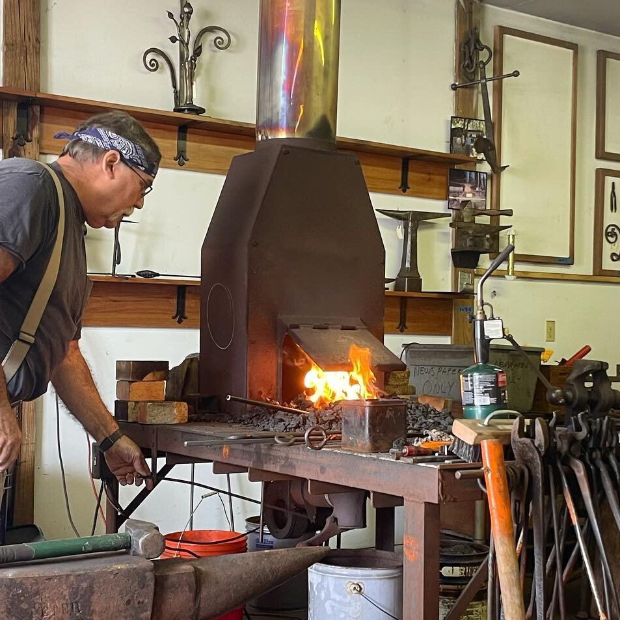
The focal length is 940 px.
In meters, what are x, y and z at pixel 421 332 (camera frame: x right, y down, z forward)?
(0.61, 0.13, 5.13)

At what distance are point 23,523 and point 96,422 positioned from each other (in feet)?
5.12

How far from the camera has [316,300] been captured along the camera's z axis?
3.16 metres

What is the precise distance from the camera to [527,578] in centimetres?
386

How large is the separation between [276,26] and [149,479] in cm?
161

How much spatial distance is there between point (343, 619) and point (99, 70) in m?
2.82

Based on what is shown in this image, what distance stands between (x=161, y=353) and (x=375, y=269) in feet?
4.83

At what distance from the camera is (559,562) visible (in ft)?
5.89

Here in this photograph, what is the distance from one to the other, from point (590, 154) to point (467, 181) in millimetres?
1011

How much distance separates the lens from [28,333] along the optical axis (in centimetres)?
216

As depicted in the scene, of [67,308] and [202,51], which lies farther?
[202,51]

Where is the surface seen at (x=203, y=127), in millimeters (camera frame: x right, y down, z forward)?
(-503, -860, 4490)

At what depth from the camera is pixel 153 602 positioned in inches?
56.0

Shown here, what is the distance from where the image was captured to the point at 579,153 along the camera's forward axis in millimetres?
5755

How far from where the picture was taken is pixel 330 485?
7.10ft

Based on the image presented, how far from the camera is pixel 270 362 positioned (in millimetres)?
2987

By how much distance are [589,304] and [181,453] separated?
3.69 meters

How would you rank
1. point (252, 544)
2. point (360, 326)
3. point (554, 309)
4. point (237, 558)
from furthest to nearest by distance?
1. point (554, 309)
2. point (252, 544)
3. point (360, 326)
4. point (237, 558)

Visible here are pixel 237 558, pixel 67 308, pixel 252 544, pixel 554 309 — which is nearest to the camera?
pixel 237 558

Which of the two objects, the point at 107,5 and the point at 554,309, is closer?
the point at 107,5

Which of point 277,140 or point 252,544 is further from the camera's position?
point 252,544

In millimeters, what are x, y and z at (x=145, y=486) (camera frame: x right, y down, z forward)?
(-600, 643, 3402)

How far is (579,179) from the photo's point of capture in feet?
18.9
